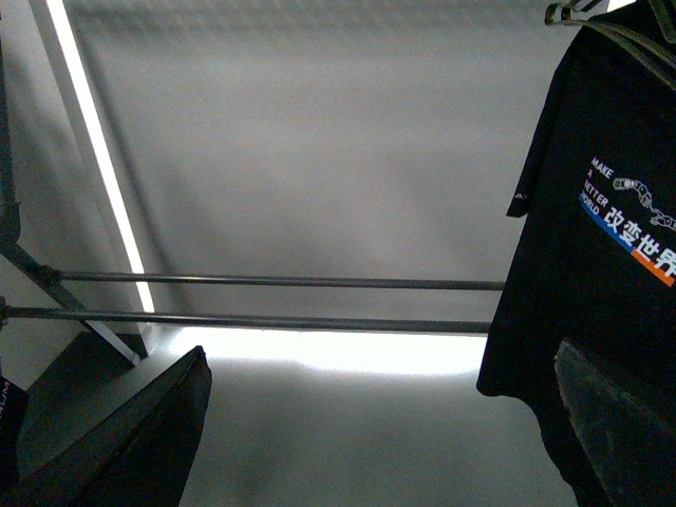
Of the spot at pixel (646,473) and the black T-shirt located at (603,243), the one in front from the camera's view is the spot at pixel (646,473).
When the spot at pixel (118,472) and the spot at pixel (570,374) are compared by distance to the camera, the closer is the spot at pixel (118,472).
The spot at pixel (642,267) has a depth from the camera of 0.527 meters.
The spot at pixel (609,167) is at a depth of 0.552 meters.
